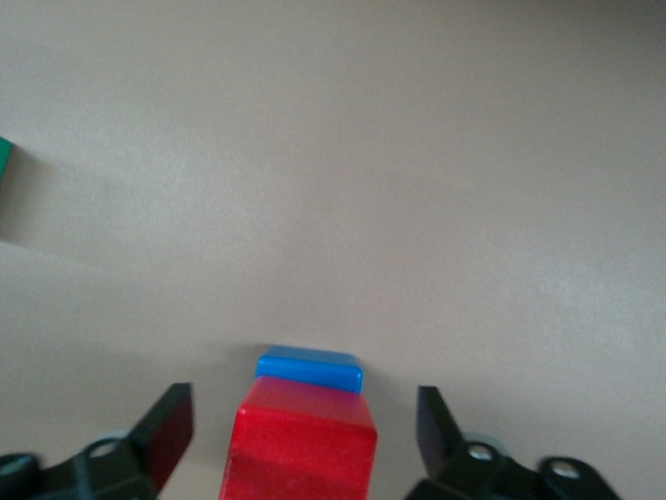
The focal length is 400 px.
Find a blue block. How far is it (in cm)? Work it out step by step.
Location: (327, 369)
Endpoints: (259, 358), (362, 374)
Apparent span = √((362 - 259)² + (374 - 358)²) = 104 px
Physical span ≈ 4.9 cm
Depth = focal length · physical span / apparent span = 400 · 4.9 / 104 = 18.8 cm
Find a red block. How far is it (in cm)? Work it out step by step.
Location: (304, 438)
Endpoints: (232, 435), (372, 461)
Apparent span = √((372 - 232)² + (461 - 435)²) = 142 px
Physical span ≈ 4.8 cm
Depth = focal length · physical span / apparent span = 400 · 4.8 / 142 = 13.5 cm
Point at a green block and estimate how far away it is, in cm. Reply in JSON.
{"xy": [5, 146], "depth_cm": 23.1}
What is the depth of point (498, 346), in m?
0.238
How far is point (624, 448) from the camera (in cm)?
23.6
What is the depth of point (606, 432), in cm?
23.6
